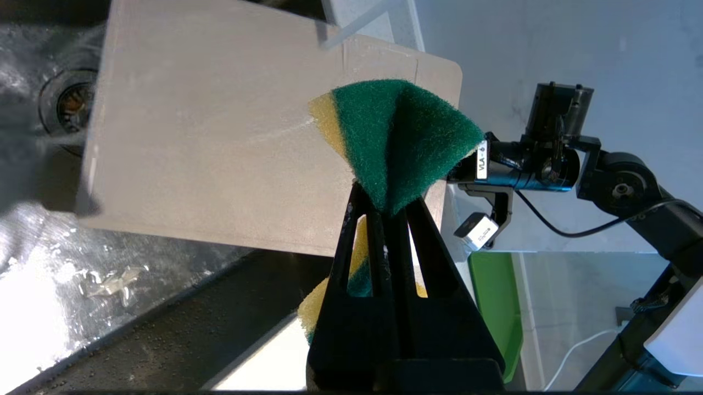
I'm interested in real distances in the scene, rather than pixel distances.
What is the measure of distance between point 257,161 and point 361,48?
174 millimetres

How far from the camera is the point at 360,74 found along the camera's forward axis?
1.322ft

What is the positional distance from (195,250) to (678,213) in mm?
593

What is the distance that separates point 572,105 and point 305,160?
297 millimetres

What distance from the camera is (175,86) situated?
34.6 cm

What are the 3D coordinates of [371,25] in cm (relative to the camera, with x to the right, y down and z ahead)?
(3.5, -30.7, 61.7)

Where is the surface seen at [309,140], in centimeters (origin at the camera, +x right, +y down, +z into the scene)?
(-4.5, -6.6, 38.4)

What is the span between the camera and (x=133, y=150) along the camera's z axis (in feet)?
1.09

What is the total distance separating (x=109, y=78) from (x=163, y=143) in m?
0.07

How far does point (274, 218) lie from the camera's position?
36.8 centimetres

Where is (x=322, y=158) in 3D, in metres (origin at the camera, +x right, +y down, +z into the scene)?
(-0.031, -0.047, 0.388)

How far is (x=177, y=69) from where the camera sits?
34.6 cm

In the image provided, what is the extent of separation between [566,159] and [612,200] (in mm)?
62

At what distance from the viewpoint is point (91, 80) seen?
46.4cm

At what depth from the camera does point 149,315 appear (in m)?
0.48

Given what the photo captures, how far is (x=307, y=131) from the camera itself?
0.38 meters

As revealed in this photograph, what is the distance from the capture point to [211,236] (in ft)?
1.15

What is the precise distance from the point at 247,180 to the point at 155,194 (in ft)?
0.28
